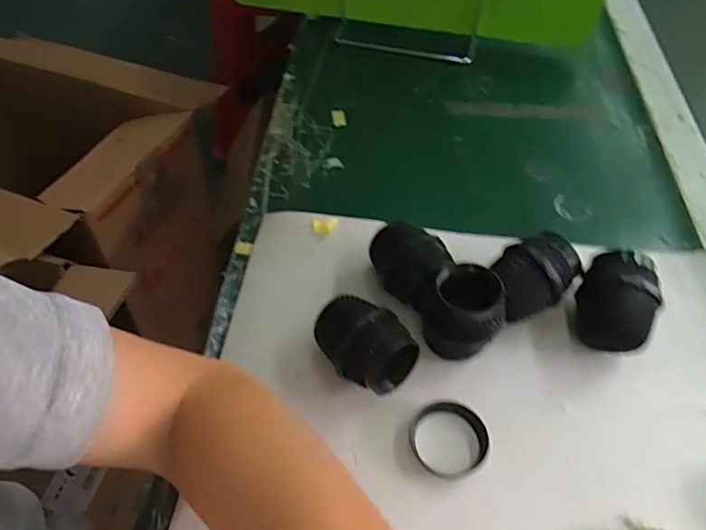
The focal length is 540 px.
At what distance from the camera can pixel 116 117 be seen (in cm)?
95.2

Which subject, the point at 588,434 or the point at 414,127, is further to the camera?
the point at 414,127

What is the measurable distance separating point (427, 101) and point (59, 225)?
49.9cm

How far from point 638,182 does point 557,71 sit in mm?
144

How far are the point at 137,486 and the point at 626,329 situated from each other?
85.1cm

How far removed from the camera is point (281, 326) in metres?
0.369

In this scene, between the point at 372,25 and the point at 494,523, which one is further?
the point at 372,25

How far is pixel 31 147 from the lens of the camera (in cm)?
105.1

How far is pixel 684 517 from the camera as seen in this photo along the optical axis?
304 millimetres

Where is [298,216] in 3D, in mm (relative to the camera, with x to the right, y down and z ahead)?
(-43, -38, 422)

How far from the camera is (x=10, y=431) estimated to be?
0.191 meters

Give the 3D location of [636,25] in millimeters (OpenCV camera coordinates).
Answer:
(316, -268, 631)

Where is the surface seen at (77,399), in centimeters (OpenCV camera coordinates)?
(-10.9, 5.3, 20.7)

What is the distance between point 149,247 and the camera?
2.686ft

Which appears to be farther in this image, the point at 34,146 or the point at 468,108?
the point at 34,146

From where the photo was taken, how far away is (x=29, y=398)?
0.195 m

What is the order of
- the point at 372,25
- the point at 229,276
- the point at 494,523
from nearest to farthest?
the point at 494,523
the point at 229,276
the point at 372,25

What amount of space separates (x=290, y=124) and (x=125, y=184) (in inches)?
15.24

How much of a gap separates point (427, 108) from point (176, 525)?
412mm

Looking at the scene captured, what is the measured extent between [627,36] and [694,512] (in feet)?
1.663

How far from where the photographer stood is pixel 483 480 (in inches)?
12.08

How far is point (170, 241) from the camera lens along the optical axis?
82.0 centimetres

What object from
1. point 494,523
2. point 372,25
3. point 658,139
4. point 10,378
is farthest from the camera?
point 372,25
